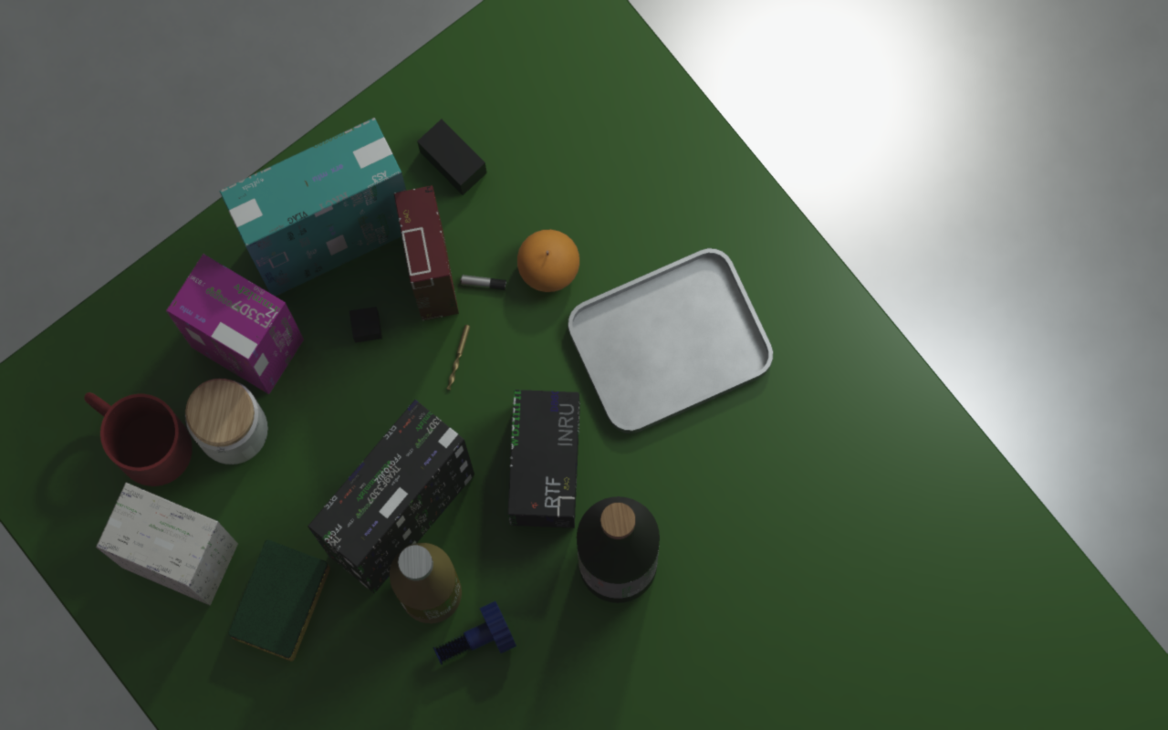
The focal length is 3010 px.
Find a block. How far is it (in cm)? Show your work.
Pixel: (452, 157)
Edge pixels: (427, 131), (476, 182)
Apparent span = √((476 - 427)² + (182 - 131)²) = 71 px
Physical span ≈ 7.0 cm
Distance from the camera = focal length × physical span / apparent span = 3010 × 7.0 / 71 = 296.8 cm
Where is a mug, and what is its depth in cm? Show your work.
Pixel: (143, 438)
Edge pixels: (108, 454), (168, 406)
Apparent span = √((168 - 108)² + (454 - 406)²) = 77 px
Physical span ≈ 7.5 cm
Distance from the camera = focal length × physical span / apparent span = 3010 × 7.5 / 77 = 293.2 cm
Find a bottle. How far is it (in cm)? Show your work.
Pixel: (618, 548)
Edge pixels: (578, 549), (658, 549)
Apparent span = 658 - 578 = 80 px
Physical span ≈ 7.3 cm
Distance from the camera = focal length × physical span / apparent span = 3010 × 7.3 / 80 = 274.7 cm
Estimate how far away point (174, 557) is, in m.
2.77
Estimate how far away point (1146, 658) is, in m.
2.90
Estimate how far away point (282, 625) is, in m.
2.88
